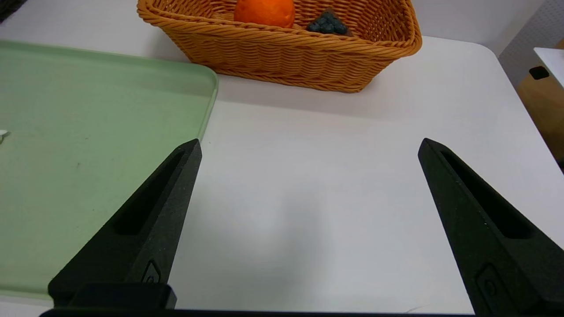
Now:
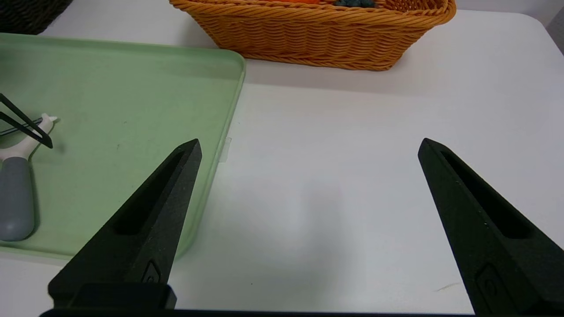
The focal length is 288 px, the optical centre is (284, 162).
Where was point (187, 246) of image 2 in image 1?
hidden
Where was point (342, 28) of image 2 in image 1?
[315, 53]
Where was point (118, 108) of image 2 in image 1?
[80, 123]
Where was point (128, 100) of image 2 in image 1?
[90, 113]
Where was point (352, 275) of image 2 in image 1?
[322, 302]
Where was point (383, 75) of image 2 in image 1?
[354, 96]
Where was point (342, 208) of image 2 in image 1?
[313, 233]
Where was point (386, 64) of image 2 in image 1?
[357, 87]
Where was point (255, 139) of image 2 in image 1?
[226, 160]
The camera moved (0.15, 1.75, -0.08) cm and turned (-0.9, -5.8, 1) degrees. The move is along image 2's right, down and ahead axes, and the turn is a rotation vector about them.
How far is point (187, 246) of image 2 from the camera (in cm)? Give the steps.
In image 1: hidden, so can't triangulate
Depth ≈ 22.9 cm
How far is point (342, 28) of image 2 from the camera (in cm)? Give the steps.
In image 1: (315, 53)
Lens distortion: small
With the camera's turn undone = (315, 53) rotated by (0.9, 5.8, -1) degrees = (343, 45)
Disparity in y = 45 - 28 = 17 px
Pixels from centre = 45 - 162 = -117 px
Depth = (focal length × move down - pixels from centre × move ahead) / disparity = (288 × 1.75 - (-117) × (-0.08)) / 17 = (504 - 9.36) / 17 = 494.64 / 17 = 29.1 cm
